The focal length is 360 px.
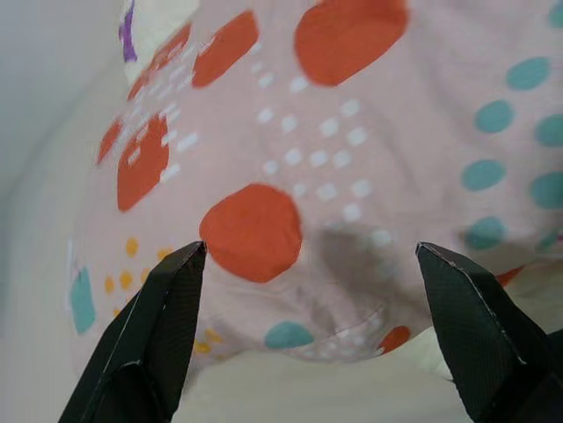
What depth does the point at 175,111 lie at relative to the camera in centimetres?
22.5

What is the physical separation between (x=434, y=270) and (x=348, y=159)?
7.7cm

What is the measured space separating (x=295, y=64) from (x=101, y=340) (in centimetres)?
15.8

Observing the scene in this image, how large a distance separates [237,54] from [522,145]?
6.05 inches

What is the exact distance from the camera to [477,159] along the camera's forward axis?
15.1 cm

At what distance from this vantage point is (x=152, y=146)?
22.8 centimetres

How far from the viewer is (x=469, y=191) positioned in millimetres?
153

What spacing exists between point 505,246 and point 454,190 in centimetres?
3.3

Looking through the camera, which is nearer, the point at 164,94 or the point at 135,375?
the point at 135,375

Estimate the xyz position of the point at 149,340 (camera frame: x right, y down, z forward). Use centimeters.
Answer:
(-2.6, 2.6, 7.0)

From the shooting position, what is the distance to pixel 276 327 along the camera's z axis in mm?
190

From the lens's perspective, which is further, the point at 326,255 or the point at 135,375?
the point at 326,255

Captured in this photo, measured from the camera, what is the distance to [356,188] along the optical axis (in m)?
0.166

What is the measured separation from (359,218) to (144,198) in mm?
131

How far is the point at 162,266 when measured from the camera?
0.298 ft

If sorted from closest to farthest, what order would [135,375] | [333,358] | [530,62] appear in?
[135,375] < [530,62] < [333,358]

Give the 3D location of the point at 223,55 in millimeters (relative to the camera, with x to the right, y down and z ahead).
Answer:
(-35, -92, 217)

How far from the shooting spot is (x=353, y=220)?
16.7 centimetres

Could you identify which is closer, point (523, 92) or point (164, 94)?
point (523, 92)

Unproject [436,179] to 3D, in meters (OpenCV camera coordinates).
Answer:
(0.068, -0.012, 0.157)

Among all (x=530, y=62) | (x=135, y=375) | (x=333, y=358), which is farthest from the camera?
(x=333, y=358)

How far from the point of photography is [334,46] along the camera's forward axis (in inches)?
6.93

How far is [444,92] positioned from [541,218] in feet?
0.216
